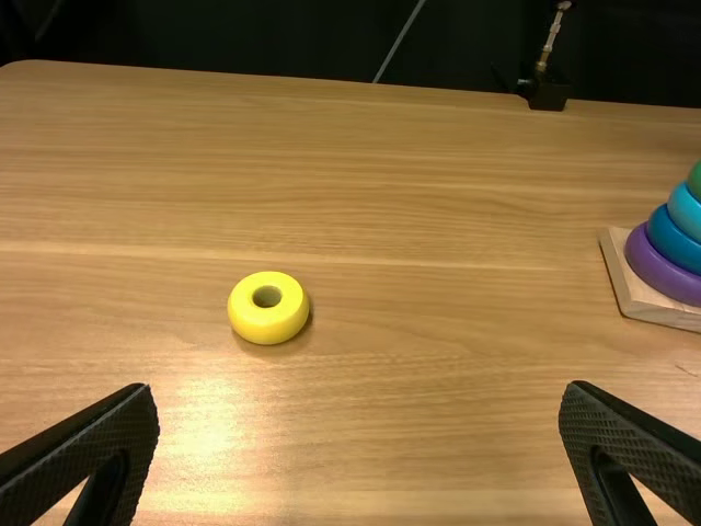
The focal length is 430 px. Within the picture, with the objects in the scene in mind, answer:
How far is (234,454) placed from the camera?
20.6 centimetres

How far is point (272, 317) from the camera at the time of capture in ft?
0.803

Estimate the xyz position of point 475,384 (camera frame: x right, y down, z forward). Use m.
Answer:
(0.070, 0.071, 0.246)

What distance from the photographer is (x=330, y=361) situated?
0.249 metres

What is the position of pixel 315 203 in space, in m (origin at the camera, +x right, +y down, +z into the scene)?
(-0.032, -0.049, 0.363)

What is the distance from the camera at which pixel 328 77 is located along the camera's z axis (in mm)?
632

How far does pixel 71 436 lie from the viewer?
65 mm

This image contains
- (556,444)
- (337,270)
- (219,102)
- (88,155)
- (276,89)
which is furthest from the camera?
(276,89)

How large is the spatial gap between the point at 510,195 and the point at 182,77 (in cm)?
42.5

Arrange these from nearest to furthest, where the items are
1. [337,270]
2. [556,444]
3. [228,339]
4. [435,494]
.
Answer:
[435,494] → [556,444] → [228,339] → [337,270]

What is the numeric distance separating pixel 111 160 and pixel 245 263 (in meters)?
0.191

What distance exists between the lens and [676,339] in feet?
0.928

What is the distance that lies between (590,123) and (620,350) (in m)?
0.374

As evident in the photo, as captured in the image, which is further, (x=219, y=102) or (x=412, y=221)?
(x=219, y=102)

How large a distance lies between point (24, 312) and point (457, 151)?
393mm

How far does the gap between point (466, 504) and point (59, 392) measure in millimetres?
212

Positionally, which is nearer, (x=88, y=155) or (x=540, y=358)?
(x=540, y=358)

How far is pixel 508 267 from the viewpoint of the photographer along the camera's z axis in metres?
0.323

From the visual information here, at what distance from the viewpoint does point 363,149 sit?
1.435ft

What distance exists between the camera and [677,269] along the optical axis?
27.8 centimetres

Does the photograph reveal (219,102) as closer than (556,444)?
No

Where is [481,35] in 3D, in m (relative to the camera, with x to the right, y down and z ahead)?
(0.183, -0.324, 0.612)

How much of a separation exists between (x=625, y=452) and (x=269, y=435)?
0.181 m
